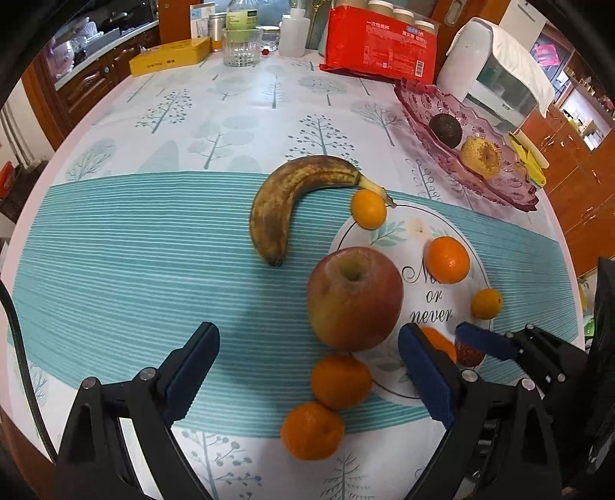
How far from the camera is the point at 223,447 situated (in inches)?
4.83

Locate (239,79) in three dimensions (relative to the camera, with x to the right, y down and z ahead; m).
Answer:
(-0.114, -0.308, 0.304)

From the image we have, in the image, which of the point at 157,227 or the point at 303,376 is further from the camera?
the point at 157,227

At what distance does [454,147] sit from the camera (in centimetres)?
28.0

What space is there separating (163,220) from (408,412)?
10.57 inches

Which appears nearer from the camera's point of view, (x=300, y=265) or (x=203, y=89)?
(x=300, y=265)

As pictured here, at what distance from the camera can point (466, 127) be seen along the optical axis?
12.21 inches

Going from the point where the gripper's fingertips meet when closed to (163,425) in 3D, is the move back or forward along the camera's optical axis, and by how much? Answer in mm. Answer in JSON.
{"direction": "back", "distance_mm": 85}

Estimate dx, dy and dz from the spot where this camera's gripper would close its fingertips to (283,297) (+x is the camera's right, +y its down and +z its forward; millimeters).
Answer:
(-17, -7, 46)

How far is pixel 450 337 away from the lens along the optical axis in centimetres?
18.3

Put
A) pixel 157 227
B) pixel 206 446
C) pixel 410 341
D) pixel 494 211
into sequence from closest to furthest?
pixel 410 341, pixel 206 446, pixel 157 227, pixel 494 211

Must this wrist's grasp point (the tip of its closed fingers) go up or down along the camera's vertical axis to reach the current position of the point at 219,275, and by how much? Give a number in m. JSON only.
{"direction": "up", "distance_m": 0.023}

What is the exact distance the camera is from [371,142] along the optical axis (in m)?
0.27

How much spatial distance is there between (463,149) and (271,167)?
0.29 meters

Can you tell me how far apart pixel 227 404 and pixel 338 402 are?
0.254 ft

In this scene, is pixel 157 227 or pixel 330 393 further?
pixel 157 227

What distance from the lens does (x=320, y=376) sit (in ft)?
0.44

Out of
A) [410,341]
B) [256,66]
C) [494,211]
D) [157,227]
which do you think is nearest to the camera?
[410,341]

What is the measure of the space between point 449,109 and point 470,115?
47mm

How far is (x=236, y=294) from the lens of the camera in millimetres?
171

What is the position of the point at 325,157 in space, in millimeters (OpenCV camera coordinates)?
(18, -95, 204)

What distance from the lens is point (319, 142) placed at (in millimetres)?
254

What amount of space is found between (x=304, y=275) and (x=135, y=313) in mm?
142

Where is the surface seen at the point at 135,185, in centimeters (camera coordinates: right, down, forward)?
(-18.2, -8.0, 19.3)

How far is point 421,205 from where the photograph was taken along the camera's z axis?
0.24 m

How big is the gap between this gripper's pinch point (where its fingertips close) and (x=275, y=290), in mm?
53

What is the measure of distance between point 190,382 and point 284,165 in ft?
0.57
